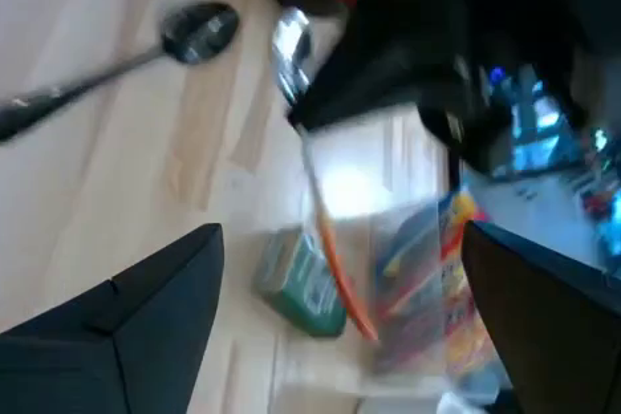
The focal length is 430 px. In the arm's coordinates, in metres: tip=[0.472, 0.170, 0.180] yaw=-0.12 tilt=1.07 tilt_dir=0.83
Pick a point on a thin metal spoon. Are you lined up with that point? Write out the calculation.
Thin metal spoon: pixel (198, 29)
Spot straight below the gripper: (71, 310)
Gap right in the image ~ 0.037 m
Gap up in the image ~ 0.207 m
Image right, in the arm's axes = (cos(yaw), sin(yaw)) = (cos(-0.12), sin(-0.12)) = (0.993, -0.120)
Image up, in the arm's axes = (-sin(yaw), cos(yaw)) = (0.120, 0.993)
Move = gap right * image right + gap up * image up = 0.037 * (0.993, -0.120) + 0.207 * (0.120, 0.993) = (0.062, 0.201) m
Goal = tip + move = (0.472, 0.170) + (0.062, 0.201) = (0.534, 0.371) m
Distance to move = sqrt(0.062**2 + 0.201**2) = 0.210 m
Lined up (within 0.02 m)? 0.210 >= 0.02, so no
